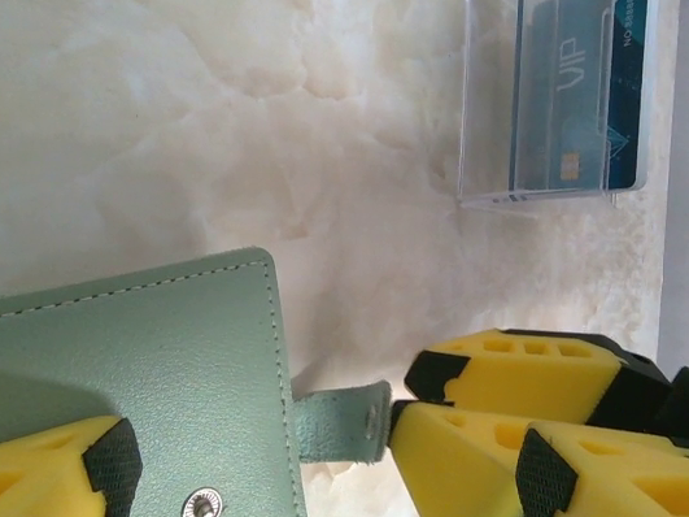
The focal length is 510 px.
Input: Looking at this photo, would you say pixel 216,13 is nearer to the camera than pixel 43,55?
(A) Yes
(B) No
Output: (B)
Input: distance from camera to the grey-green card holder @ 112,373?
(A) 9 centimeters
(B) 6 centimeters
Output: (A)
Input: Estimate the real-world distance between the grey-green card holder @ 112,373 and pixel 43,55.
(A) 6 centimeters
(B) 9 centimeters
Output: (A)
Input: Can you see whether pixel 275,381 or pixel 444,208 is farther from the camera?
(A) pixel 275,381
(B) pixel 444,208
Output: (B)
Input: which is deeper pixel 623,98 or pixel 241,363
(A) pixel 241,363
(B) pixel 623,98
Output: (B)
